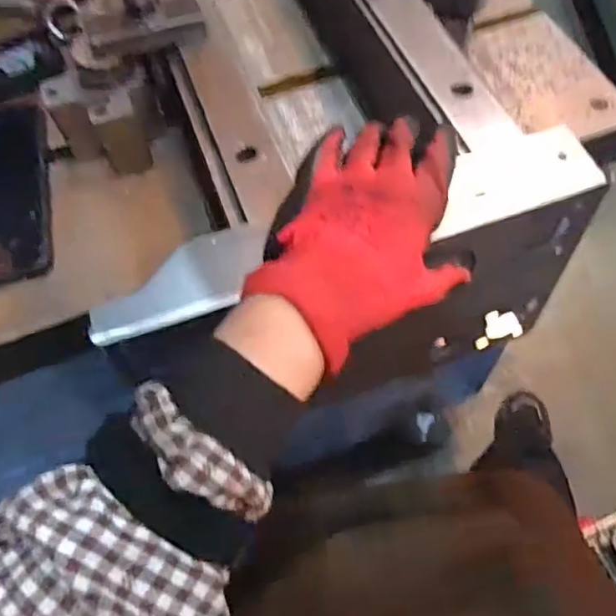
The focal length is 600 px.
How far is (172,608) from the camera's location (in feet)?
0.786

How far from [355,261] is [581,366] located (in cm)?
108.1

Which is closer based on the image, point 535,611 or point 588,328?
point 535,611

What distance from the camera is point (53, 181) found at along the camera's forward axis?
1.538ft

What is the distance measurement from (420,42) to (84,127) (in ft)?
0.835

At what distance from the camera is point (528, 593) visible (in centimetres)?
52.5

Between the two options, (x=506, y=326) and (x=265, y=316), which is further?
(x=506, y=326)

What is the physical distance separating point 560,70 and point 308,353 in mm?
384

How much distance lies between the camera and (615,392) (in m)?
1.189

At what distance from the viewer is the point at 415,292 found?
30.9cm

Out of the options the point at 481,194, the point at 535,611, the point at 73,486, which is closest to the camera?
the point at 73,486

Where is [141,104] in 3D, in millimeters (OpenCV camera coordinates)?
(-124, -152, 441)

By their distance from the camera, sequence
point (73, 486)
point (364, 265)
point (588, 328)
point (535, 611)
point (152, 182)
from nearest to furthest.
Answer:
1. point (73, 486)
2. point (364, 265)
3. point (152, 182)
4. point (535, 611)
5. point (588, 328)

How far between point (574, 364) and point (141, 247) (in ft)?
3.366

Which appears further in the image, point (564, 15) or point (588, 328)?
point (564, 15)

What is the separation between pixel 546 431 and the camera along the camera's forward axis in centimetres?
112.0

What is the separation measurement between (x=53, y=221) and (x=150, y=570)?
0.304m

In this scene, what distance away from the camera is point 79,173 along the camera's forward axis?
1.551 feet

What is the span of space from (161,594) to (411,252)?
18.5 centimetres

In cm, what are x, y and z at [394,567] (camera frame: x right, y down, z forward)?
(7.8, 22.9, 55.9)

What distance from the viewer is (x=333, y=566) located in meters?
0.552

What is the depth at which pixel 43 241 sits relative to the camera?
44.8 cm

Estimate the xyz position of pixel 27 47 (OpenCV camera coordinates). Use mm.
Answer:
(-251, -233, 524)
